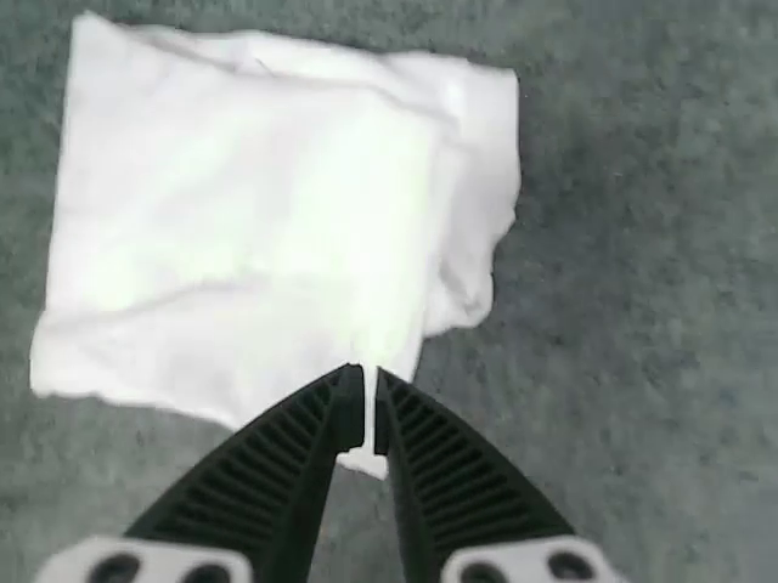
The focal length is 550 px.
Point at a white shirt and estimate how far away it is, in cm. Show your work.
Pixel: (254, 218)
Edge pixels: (55, 206), (491, 261)
Apparent size = sqrt((491 - 55)^2 + (261 - 206)^2) = 439 px
Real size: about 17.6 cm
Distance = focal length * real size / apparent size = 550 * 17.6 / 439 = 22.1 cm
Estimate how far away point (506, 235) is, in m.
0.236
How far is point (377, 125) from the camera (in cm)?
21.6
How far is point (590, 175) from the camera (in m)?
0.235
